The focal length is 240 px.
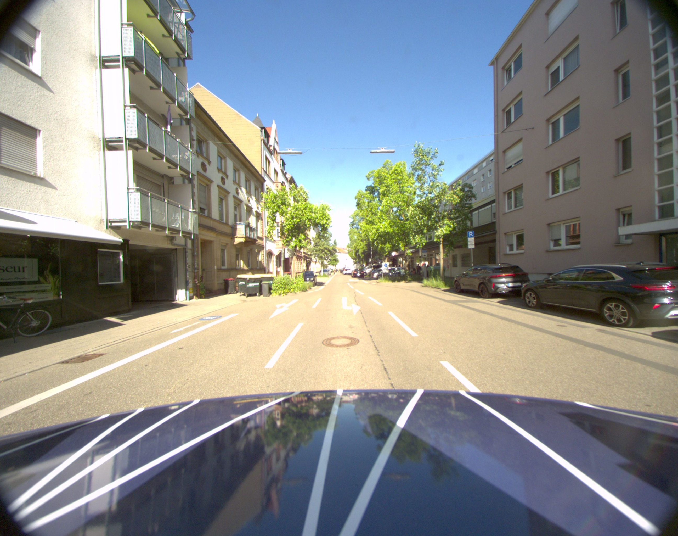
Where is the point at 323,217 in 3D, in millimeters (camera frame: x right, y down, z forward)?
(-1123, -3569, 15900)

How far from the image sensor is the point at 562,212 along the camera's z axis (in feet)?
38.7

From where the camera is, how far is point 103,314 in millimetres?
8159

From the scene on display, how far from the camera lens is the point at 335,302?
11915 mm

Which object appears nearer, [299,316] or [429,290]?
[299,316]

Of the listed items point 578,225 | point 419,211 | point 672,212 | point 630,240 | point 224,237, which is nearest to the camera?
point 672,212

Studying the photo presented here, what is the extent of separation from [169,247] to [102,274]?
3.30 meters

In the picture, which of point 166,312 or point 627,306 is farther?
point 166,312

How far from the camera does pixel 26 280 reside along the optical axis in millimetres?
6211

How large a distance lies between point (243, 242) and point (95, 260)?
988 cm

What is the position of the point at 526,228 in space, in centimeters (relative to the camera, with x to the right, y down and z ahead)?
(1103, -247, 1410)

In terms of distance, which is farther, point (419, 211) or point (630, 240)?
point (419, 211)

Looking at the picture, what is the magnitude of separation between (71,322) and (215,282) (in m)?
8.10

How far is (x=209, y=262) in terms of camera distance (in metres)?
15.2

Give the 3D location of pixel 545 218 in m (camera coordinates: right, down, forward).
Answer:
(11.02, -2.82, 12.81)

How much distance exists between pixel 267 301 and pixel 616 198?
16.3m

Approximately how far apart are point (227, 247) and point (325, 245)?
23.7m

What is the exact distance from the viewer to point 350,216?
6456cm

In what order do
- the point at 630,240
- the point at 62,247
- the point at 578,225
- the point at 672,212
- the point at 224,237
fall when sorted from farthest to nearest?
the point at 224,237 → the point at 578,225 → the point at 630,240 → the point at 672,212 → the point at 62,247

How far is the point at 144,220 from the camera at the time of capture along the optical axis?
8.32 meters

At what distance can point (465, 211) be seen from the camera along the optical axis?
1812 centimetres

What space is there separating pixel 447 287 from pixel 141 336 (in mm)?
16472

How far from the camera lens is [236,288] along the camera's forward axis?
18.0m
